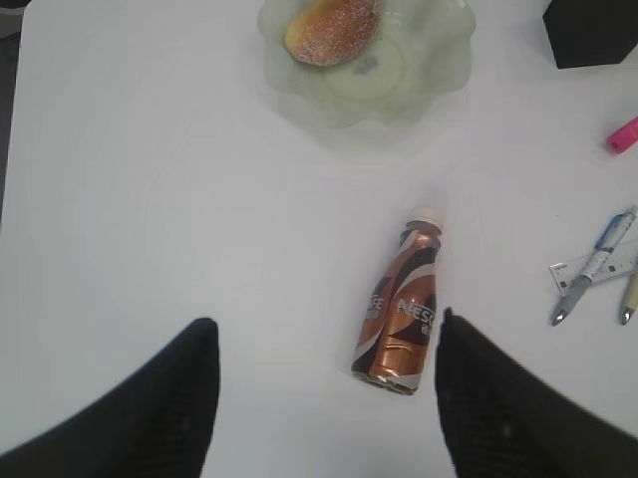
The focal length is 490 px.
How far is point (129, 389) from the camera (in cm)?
8.5
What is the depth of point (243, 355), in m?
0.449
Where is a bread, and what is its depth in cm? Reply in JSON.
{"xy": [331, 32], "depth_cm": 49.0}
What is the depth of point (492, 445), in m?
0.087
